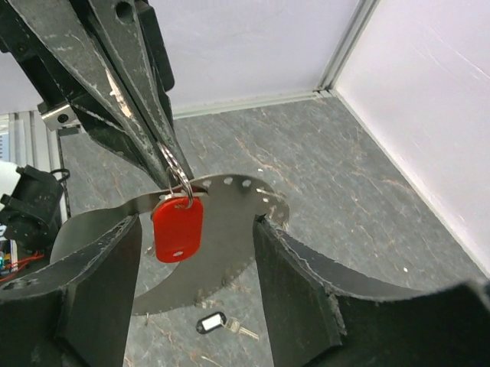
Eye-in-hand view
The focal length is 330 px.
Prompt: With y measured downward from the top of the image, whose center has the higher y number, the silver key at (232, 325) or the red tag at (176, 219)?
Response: the silver key

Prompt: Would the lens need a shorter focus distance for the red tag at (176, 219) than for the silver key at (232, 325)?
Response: yes

